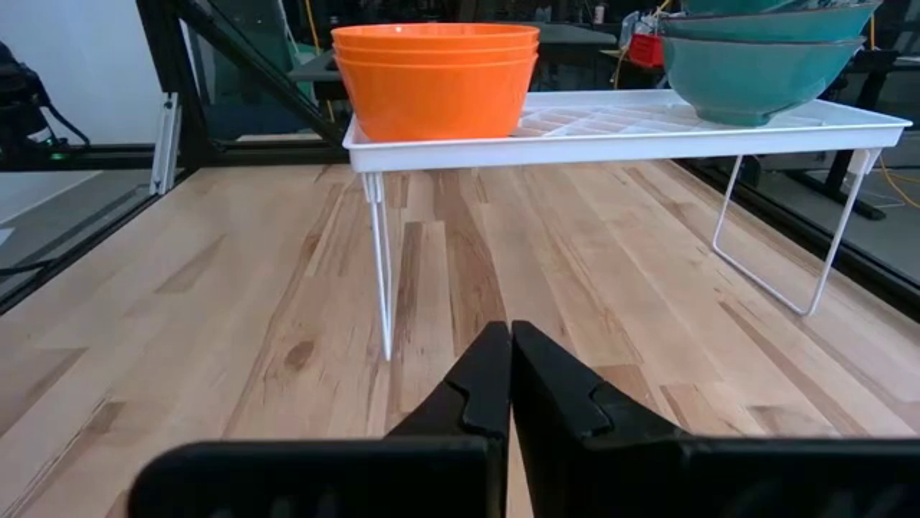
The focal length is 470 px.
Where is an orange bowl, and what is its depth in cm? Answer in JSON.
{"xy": [417, 101], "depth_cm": 25.6}
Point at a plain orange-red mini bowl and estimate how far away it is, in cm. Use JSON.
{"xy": [475, 56], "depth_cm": 25.0}
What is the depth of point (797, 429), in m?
0.274
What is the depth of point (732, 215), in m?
0.546
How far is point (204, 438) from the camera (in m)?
0.269
